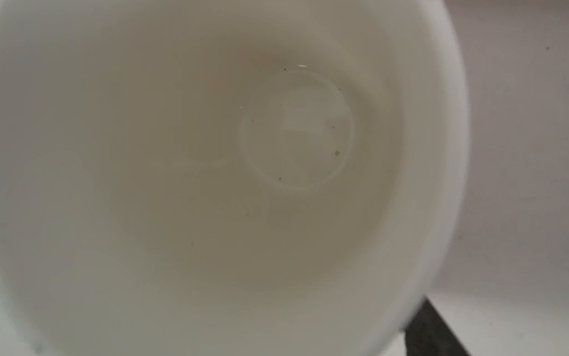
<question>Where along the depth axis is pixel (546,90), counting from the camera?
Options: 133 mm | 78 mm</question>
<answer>133 mm</answer>
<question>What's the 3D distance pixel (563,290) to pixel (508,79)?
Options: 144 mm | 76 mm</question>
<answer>76 mm</answer>
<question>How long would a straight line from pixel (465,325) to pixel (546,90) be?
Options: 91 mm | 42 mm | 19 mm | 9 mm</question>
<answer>91 mm</answer>
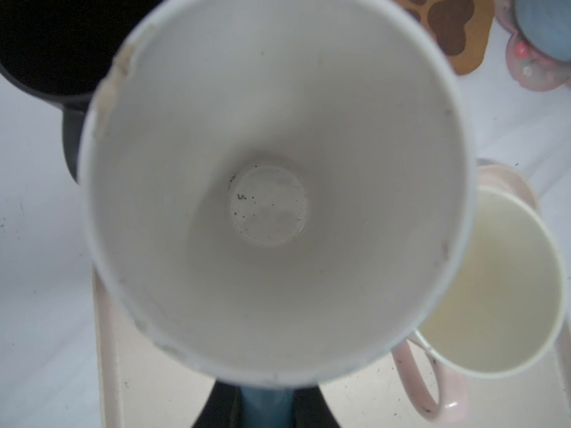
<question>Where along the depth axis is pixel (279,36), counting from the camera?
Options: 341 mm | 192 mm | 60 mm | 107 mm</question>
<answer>60 mm</answer>
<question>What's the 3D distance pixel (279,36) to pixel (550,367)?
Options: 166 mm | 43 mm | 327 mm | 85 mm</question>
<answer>327 mm</answer>
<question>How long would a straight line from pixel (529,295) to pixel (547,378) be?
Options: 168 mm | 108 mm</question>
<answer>168 mm</answer>
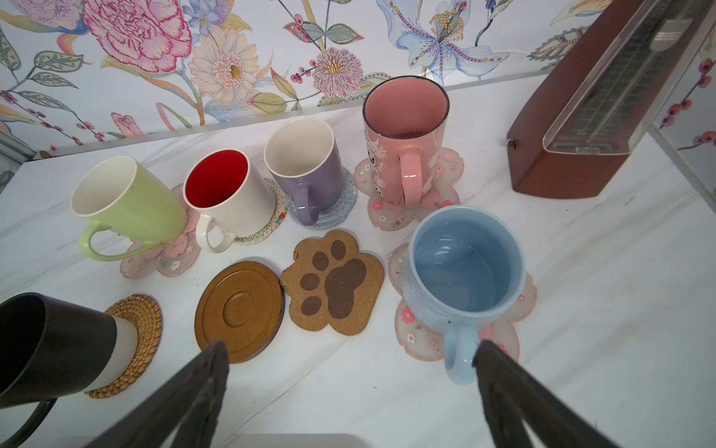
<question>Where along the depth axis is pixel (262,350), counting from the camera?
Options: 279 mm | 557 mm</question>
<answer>279 mm</answer>
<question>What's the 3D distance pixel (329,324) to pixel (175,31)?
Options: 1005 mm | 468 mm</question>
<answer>468 mm</answer>
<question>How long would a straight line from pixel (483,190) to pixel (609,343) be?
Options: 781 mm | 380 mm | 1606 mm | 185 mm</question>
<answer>185 mm</answer>
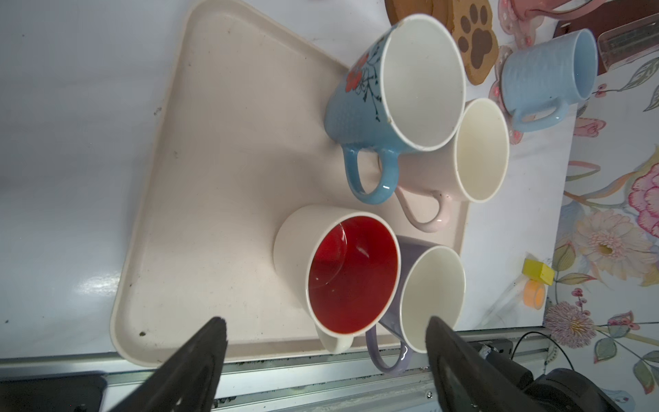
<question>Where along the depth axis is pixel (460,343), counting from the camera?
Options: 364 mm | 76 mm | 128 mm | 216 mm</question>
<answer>76 mm</answer>
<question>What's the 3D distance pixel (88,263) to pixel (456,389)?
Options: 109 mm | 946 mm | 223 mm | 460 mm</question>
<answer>223 mm</answer>
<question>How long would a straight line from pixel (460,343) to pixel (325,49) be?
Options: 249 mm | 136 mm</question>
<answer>249 mm</answer>
